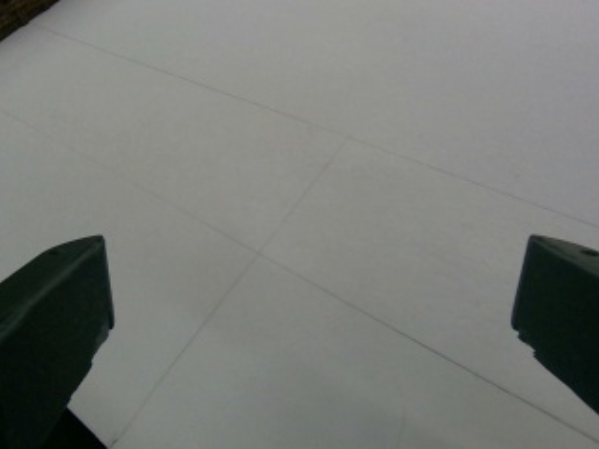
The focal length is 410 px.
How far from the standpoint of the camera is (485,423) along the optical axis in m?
0.16

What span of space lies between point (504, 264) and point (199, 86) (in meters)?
0.23

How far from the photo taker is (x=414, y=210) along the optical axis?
21.7cm

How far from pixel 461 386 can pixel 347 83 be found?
199 mm

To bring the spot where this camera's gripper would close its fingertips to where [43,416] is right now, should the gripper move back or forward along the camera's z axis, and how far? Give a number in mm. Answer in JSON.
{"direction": "back", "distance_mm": 51}

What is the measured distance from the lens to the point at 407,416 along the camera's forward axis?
0.536 ft

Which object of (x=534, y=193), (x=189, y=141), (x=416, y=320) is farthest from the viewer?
(x=189, y=141)

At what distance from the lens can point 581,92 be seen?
252 mm

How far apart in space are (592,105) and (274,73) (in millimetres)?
197

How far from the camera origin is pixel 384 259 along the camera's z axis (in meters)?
0.20

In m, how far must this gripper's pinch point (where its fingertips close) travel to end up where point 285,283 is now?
0.09

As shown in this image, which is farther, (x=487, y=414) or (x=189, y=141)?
(x=189, y=141)

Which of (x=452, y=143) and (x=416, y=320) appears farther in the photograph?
(x=452, y=143)

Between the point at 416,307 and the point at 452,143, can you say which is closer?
the point at 416,307

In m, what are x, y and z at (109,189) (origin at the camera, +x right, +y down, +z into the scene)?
(-0.118, -0.022, 0.246)

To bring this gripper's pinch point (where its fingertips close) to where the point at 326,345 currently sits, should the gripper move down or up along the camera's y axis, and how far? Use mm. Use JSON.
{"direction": "down", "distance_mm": 47}

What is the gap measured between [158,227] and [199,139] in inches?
2.74

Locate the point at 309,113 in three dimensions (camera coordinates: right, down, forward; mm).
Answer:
(6, -72, 265)

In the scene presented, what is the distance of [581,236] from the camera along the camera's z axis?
0.658ft

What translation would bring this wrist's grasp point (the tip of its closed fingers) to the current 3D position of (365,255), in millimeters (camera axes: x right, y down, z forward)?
(31, 9, 92)

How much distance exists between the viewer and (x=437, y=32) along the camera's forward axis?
0.980ft

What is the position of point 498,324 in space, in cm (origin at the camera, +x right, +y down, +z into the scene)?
(8.5, 4.3, 18.0)

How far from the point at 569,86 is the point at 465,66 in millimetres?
61

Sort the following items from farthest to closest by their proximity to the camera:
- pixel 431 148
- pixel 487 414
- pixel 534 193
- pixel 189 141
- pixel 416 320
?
pixel 189 141 > pixel 431 148 > pixel 534 193 > pixel 416 320 > pixel 487 414

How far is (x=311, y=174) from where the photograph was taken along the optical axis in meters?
0.24

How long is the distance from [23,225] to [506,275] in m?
0.27

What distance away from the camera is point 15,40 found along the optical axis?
1.196 feet
